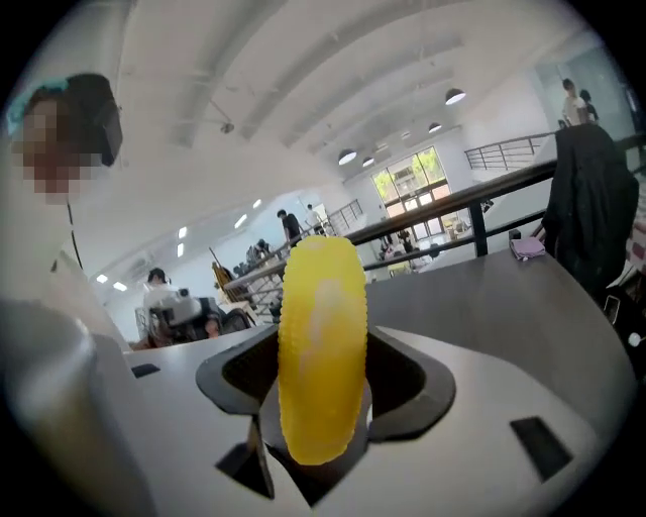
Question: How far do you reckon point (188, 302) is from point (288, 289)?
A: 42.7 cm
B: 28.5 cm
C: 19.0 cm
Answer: C: 19.0 cm

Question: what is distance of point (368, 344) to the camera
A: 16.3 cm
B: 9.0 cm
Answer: B: 9.0 cm

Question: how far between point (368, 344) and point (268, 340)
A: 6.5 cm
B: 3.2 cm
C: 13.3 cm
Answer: A: 6.5 cm

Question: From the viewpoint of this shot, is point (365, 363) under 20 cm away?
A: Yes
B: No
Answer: A: Yes

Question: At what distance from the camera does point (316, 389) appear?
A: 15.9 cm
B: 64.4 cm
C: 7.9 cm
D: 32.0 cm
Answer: C: 7.9 cm

